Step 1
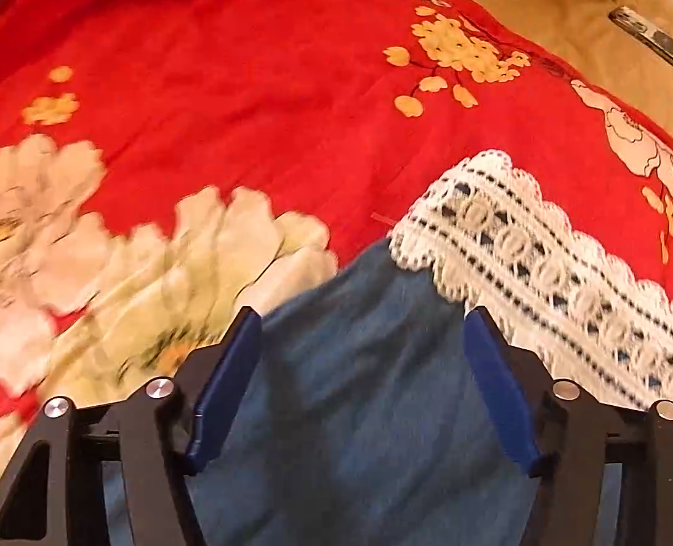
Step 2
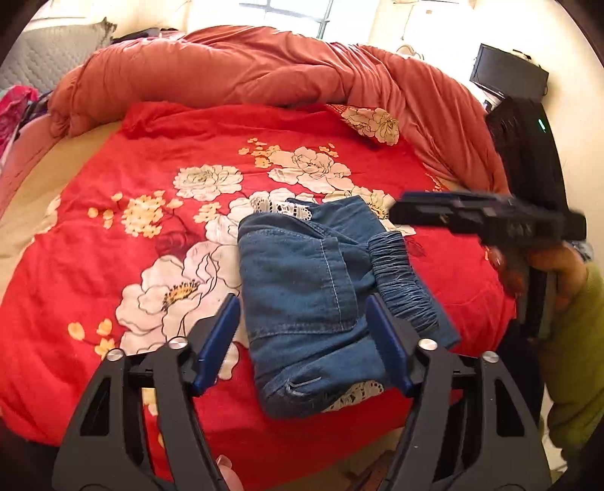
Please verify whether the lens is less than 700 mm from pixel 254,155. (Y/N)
Y
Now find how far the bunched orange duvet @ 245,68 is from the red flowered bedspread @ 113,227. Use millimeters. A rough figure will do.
508 mm
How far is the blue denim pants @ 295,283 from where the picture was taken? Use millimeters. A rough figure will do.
165 mm
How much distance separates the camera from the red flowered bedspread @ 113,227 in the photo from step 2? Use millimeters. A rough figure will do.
219 mm
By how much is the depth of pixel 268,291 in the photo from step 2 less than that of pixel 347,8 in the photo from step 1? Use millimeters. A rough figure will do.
60 mm
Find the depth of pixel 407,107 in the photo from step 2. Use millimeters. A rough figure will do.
573 mm
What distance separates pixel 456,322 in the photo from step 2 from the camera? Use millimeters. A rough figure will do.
208 mm
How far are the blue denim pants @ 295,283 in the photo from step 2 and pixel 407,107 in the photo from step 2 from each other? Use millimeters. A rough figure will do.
685 mm
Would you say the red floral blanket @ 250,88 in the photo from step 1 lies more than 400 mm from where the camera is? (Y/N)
N
